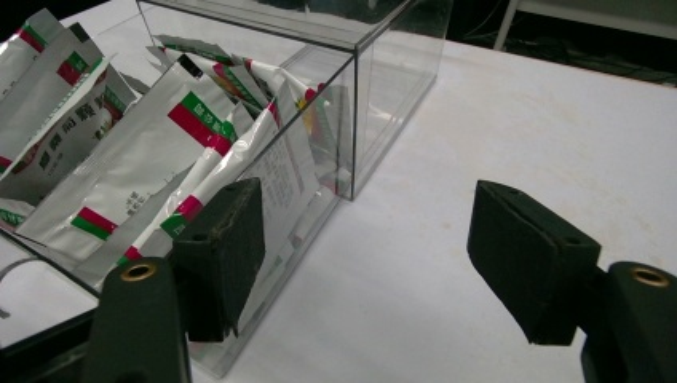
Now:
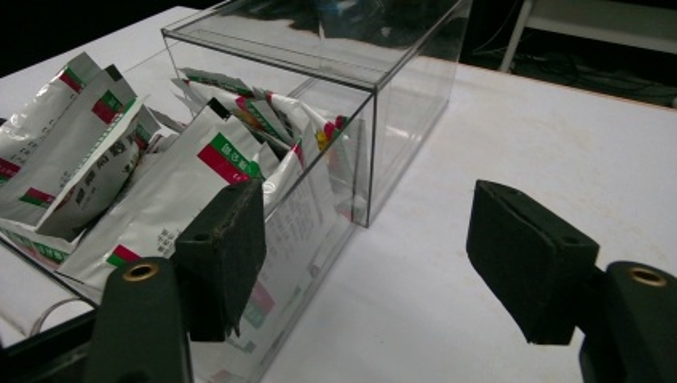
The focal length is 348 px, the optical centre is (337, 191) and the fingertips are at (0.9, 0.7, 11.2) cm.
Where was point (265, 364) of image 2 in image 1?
[246, 335]
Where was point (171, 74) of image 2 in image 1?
[146, 41]
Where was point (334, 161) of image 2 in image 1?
[316, 131]
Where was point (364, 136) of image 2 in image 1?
[346, 104]
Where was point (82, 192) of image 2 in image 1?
[47, 157]
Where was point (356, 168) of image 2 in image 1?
[339, 138]
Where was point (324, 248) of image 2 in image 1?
[307, 218]
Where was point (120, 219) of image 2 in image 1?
[84, 180]
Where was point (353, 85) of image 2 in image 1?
[334, 46]
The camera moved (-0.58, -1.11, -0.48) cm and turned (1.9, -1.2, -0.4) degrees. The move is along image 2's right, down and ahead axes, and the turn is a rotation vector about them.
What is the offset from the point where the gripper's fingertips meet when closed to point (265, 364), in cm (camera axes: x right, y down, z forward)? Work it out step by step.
Same point in image 1: (246, 335)
Lens distortion: small
With the camera's turn undone = (246, 335) rotated by (-1.9, 1.2, 0.4) degrees = (251, 347)
Parallax in y = 347 − 364 = -17 px
Pixels from centre = 347 − 191 = 156 px
Depth = (focal length × move down − pixels from centre × move ahead) ÷ parallax = (348 × (-1.11) − 156 × (-0.48)) ÷ (-17) = (-386.28 − (-74.88)) ÷ (-17) = -311.4 ÷ (-17) = 18.3 cm
Right of the camera = (x − centre x) × depth ÷ focal length = (265 − 337) × 18.3 ÷ 348 = -3.8 cm
Down from the camera = (y − centre y) × depth ÷ focal length = (364 − 191) × 18.3 ÷ 348 = 9.1 cm
From the fingertips = (right, down, depth) − fingertips = (-3.8, 9.1, 18.3) − (0.9, 0.7, 11.2) = (-4.7, 8.4, 7.1) cm
Between the fingers? no
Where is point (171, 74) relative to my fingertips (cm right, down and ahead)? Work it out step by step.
Same point in image 1: (146, 41)
Lens distortion: small
With the camera's turn undone = (146, 41) rotated by (-1.9, 1.2, 0.4) degrees = (159, 55)
Parallax in y = 55 − 74 = -19 px
Pixels from centre = 55 − 191 = -136 px
Depth = (focal length × move down − pixels from centre × move ahead) ÷ parallax = (348 × (-1.11) − (-136) × (-0.48)) ÷ (-19) = (-386.28 − 65.28) ÷ (-19) = -451.56 ÷ (-19) = 23.8 cm
Right of the camera = (x − centre x) × depth ÷ focal length = (171 − 337) × 23.8 ÷ 348 = -11.4 cm
Down from the camera = (y − centre y) × depth ÷ focal length = (74 − 191) × 23.8 ÷ 348 = -8.0 cm
From the fingertips = (right, down, depth) − fingertips = (-11.4, -8.0, 23.8) − (0.9, 0.7, 11.2) = (-12.3, -8.7, 12.6) cm
Between the fingers? no
